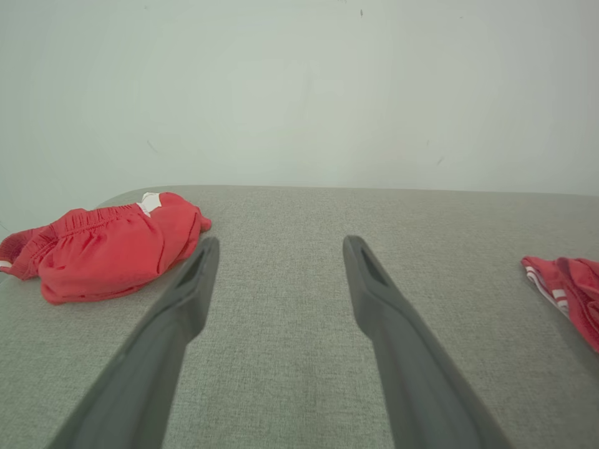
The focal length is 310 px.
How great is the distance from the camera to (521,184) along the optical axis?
2.068 ft

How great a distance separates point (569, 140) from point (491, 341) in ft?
1.901

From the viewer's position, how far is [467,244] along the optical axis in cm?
31.9

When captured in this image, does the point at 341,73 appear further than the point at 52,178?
No

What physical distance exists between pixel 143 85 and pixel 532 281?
0.648 m

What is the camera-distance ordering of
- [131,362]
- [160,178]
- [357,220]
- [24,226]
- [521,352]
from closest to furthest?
[131,362] → [521,352] → [357,220] → [160,178] → [24,226]

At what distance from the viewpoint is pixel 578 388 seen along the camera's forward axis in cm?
19.1

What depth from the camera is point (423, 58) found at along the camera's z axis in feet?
1.740

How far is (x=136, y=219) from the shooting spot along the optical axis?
10.17 inches

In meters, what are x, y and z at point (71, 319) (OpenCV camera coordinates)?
(-0.191, 0.080, 0.232)

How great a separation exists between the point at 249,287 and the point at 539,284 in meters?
0.247

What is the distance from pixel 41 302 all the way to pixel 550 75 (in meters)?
0.800

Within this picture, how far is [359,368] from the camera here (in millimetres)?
200

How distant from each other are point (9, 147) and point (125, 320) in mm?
675

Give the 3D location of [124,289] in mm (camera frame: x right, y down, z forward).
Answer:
(-145, 54, 237)

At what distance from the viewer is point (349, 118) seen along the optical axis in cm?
57.6

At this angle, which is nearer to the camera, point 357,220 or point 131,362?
point 131,362

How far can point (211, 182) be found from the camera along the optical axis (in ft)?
2.084

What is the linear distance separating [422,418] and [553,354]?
8.80 inches

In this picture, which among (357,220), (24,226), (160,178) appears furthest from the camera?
(24,226)

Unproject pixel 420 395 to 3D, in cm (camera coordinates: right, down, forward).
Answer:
(2.4, 3.4, 6.0)

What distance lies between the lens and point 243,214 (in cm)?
37.4

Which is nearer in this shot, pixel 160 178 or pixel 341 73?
pixel 341 73
